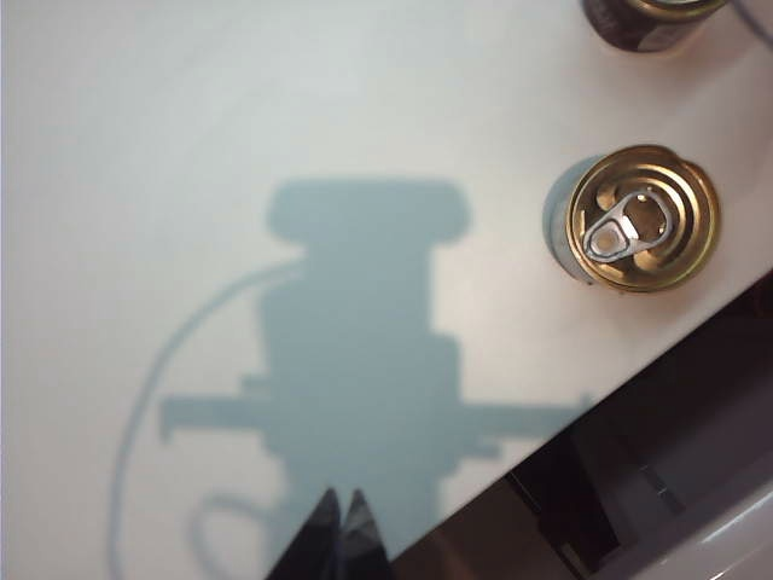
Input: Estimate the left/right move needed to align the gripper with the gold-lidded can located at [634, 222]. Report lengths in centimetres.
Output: right 10 centimetres
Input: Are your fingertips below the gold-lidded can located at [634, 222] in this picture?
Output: yes
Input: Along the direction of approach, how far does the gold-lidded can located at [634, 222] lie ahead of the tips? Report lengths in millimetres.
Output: 127 millimetres
